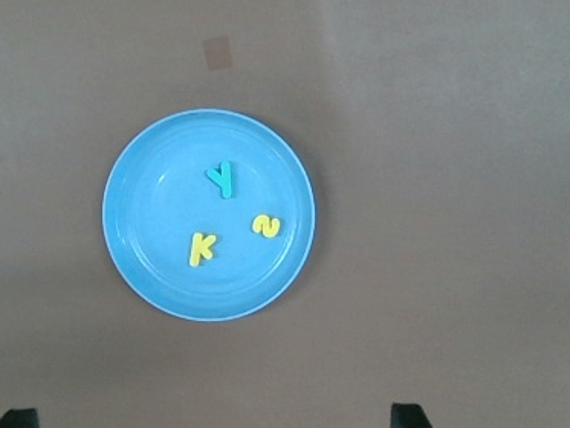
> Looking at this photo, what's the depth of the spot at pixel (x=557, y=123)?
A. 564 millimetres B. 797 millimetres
A. 564 millimetres
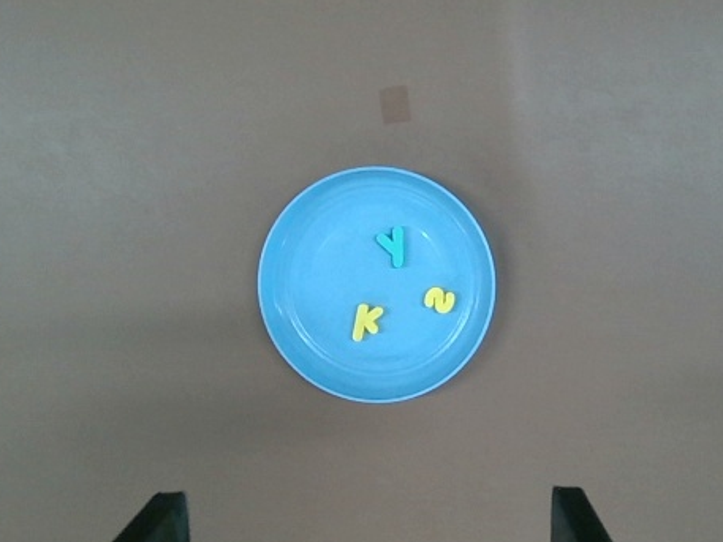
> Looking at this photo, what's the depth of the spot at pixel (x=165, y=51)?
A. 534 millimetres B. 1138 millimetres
A. 534 millimetres
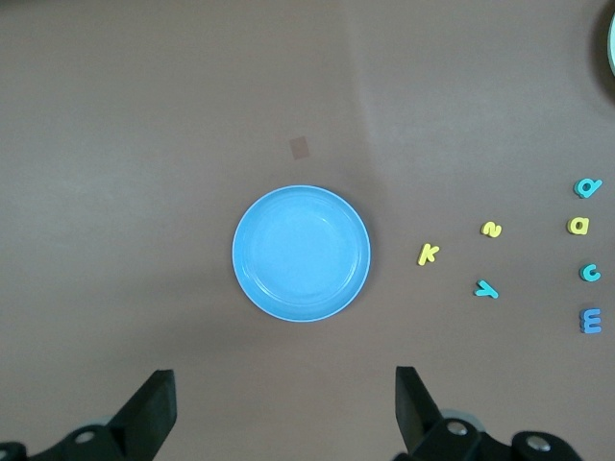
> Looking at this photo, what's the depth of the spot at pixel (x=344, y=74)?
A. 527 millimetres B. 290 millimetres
A. 527 millimetres
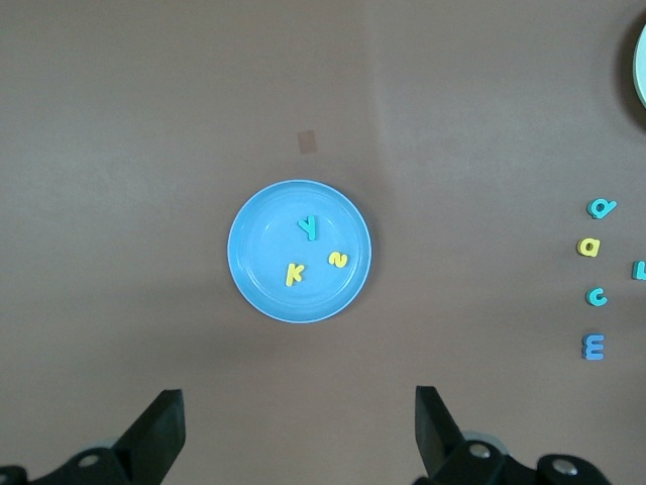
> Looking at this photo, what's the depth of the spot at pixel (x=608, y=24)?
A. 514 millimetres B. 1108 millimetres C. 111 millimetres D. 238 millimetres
A. 514 millimetres
